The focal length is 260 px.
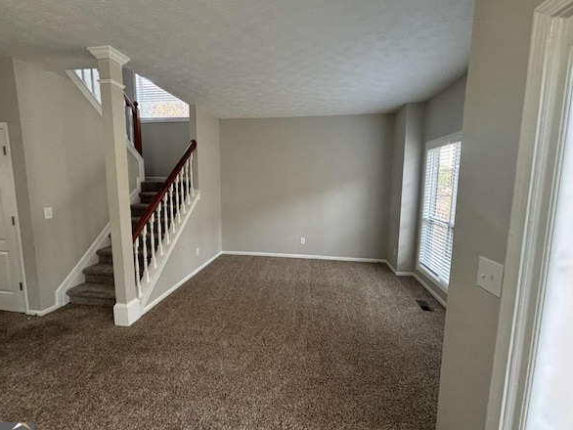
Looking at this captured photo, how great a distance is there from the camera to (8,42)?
79.2 inches

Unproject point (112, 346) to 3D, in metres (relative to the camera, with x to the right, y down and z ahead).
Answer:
(-1.54, 1.16, 2.22)

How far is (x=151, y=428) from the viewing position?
1.51 meters

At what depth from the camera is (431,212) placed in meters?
3.59

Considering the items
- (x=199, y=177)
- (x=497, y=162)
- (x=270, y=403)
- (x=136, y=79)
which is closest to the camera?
(x=497, y=162)

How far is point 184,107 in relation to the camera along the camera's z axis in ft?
17.2

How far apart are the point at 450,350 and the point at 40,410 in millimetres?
2457

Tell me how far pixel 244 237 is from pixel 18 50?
12.4ft

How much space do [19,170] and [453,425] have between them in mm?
3996

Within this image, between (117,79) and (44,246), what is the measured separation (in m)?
1.97

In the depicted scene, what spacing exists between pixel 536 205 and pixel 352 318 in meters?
2.27

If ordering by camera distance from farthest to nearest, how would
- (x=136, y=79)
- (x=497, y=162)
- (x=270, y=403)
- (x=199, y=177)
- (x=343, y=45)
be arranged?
(x=136, y=79), (x=199, y=177), (x=343, y=45), (x=270, y=403), (x=497, y=162)

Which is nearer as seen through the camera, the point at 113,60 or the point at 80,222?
the point at 113,60

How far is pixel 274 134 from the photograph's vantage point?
185 inches

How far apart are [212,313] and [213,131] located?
313cm

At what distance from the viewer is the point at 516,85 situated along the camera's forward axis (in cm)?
92

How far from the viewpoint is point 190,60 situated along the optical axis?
91.5 inches

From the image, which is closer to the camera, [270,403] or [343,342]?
[270,403]

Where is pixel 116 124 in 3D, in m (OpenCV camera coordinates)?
(-1.58, -0.84, 2.30)

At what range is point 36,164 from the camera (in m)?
2.56

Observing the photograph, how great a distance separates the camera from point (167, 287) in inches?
128

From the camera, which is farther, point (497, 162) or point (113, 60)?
point (113, 60)

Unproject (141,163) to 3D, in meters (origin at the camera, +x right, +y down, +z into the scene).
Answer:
(-2.52, -0.89, 4.31)
